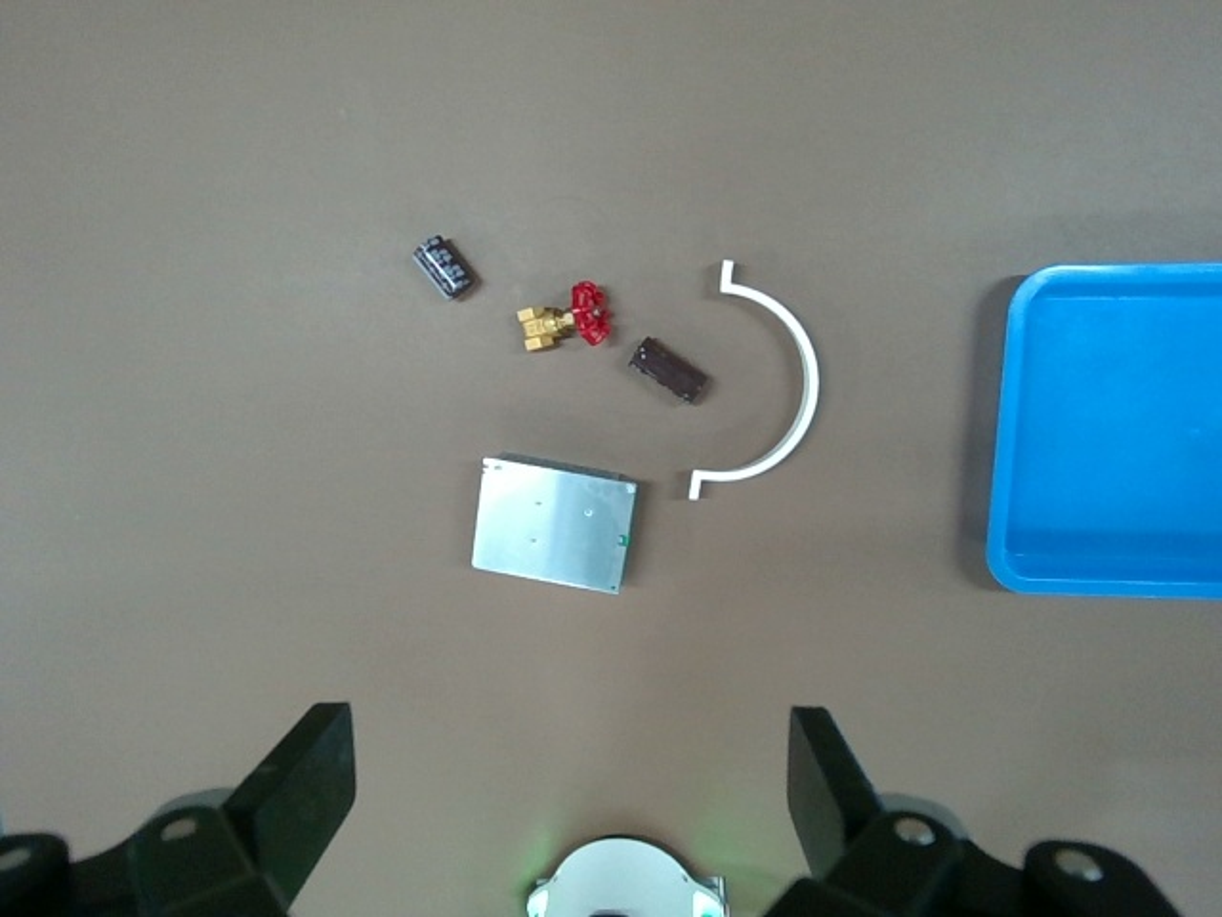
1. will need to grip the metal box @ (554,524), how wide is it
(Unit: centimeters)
About 12.9 centimetres.
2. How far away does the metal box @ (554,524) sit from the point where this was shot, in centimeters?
About 62.5 centimetres.
